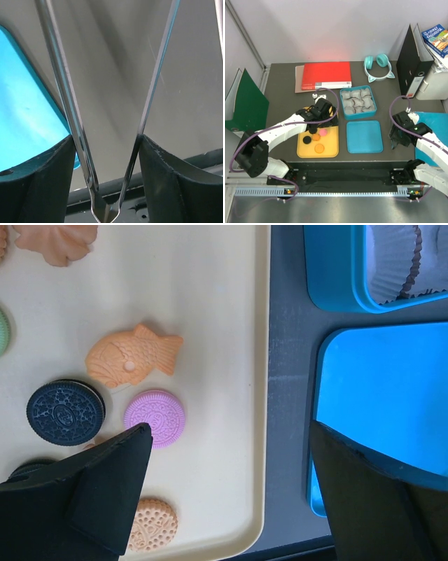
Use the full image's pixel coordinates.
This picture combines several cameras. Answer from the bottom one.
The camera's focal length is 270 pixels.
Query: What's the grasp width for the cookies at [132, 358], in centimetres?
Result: 3.4 cm
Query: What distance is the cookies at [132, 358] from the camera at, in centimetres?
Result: 17.5 cm
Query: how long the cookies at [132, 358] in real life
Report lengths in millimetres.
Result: 63 mm
